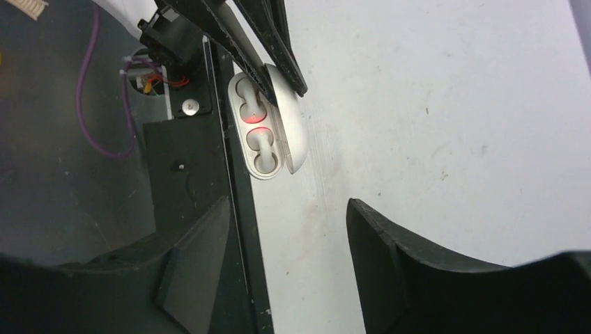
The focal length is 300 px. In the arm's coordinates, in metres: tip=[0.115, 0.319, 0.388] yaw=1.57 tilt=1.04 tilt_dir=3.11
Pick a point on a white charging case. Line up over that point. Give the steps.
White charging case: pixel (284, 122)
Spot straight below the gripper: (277, 212)
Error right in the picture ≈ -0.002 m
Error up in the picture ≈ 0.044 m
Picture right, in the arm's axes = (cos(yaw), sin(yaw)) = (cos(1.57), sin(1.57)) = (0.001, 1.000)
Picture up, in the arm's axes = (-sin(yaw), cos(yaw)) = (-1.000, 0.001)
Move = error right · picture right + error up · picture up = -0.002 · (0.001, 1.000) + 0.044 · (-1.000, 0.001) = (-0.044, -0.002) m
New position = tip + move = (0.115, 0.319) + (-0.044, -0.002) = (0.071, 0.317) m
Length of the move = √((-0.044)² + (-0.002)²) = 0.044 m
Lined up already (within 0.02 m)? 0.044 ≥ 0.02, so no
